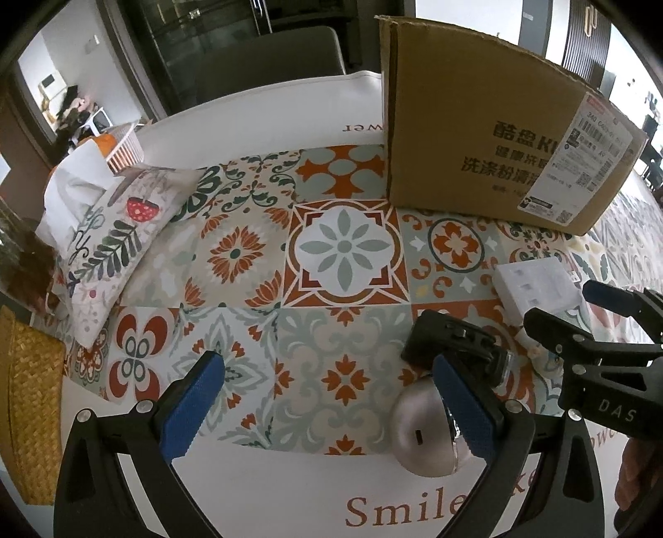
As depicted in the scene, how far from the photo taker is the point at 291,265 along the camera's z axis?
196mm

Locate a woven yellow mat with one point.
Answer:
(29, 406)

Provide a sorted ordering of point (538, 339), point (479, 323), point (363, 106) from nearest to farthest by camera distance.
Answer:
point (538, 339) < point (479, 323) < point (363, 106)

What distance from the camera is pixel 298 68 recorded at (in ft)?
1.355

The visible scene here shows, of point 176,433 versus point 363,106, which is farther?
point 363,106

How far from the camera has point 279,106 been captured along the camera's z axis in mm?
344

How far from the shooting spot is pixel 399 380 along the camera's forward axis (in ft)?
0.492

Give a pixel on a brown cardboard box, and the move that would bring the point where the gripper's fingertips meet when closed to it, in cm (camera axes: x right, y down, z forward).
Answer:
[489, 137], offset (10.7, -13.0, -0.7)

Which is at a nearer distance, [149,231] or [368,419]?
[368,419]

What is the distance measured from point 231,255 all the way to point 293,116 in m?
0.247

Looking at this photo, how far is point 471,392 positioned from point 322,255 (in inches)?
5.84

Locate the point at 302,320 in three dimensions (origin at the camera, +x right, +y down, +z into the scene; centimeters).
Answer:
(-1.8, 2.7, 17.6)

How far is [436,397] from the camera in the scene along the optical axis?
0.388 feet

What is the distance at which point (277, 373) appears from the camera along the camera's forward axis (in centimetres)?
16.1

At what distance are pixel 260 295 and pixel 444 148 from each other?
171 mm

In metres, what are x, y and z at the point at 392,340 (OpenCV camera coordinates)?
(0.042, 0.039, 0.163)

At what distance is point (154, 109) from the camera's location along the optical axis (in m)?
1.034

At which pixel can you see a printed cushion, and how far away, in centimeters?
(120, 236), 18.5 centimeters

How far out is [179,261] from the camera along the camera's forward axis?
0.704 ft

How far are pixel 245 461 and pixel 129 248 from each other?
217mm
